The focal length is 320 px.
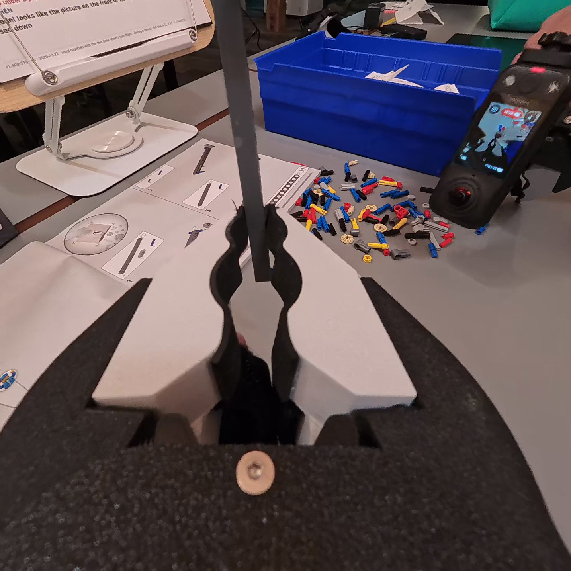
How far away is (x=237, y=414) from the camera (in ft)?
0.710

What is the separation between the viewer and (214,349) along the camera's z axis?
75 millimetres

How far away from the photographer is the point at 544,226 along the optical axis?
35.3 cm

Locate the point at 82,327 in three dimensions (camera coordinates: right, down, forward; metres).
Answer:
(-0.153, 0.029, 0.232)

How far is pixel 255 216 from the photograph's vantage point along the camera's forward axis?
0.418 feet

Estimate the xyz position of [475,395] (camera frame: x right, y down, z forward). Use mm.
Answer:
(38, 21, 72)

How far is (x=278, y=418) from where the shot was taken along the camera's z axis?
0.219 m

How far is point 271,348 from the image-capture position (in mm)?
250

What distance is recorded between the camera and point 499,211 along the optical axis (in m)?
0.369

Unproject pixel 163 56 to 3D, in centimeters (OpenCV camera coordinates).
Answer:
(-15.3, -28.7, 35.5)

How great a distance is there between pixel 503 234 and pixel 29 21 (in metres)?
0.497

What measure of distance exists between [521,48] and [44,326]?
1175 millimetres

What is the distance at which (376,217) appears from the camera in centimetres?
34.6

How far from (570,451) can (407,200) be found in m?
0.246

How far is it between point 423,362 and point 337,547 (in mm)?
42

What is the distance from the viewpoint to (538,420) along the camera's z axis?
23.0 cm

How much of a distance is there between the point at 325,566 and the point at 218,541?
14 millimetres
